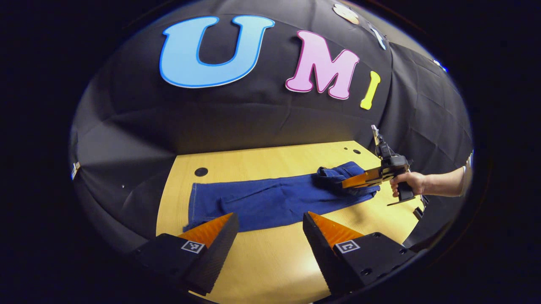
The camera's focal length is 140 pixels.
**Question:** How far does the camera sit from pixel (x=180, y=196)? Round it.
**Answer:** 36 centimetres.

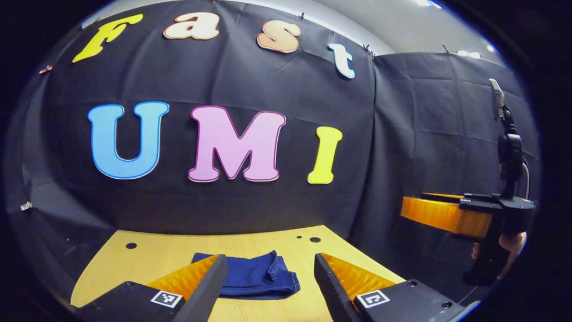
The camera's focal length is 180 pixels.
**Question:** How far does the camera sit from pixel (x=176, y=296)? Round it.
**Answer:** 5 centimetres.

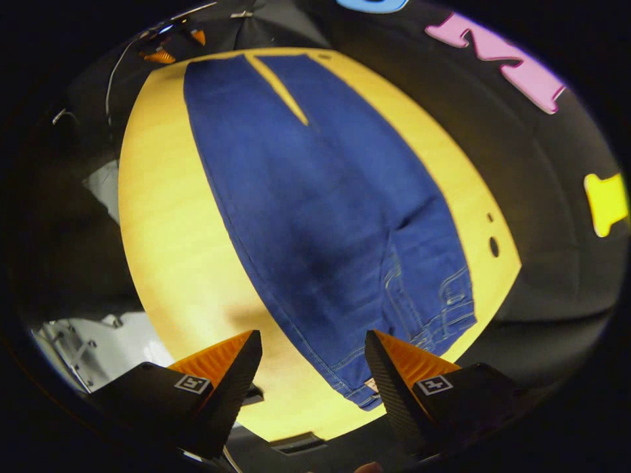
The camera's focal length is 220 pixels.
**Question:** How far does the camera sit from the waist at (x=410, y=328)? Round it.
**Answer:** 24 centimetres.

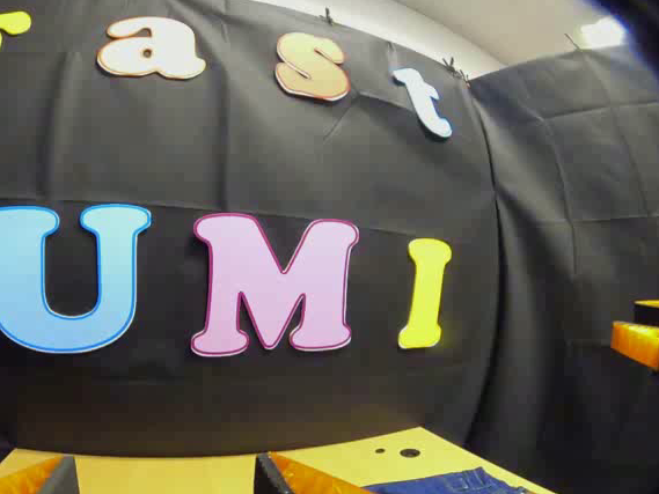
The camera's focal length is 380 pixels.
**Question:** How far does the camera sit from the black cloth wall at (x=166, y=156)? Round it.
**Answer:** 62 centimetres.

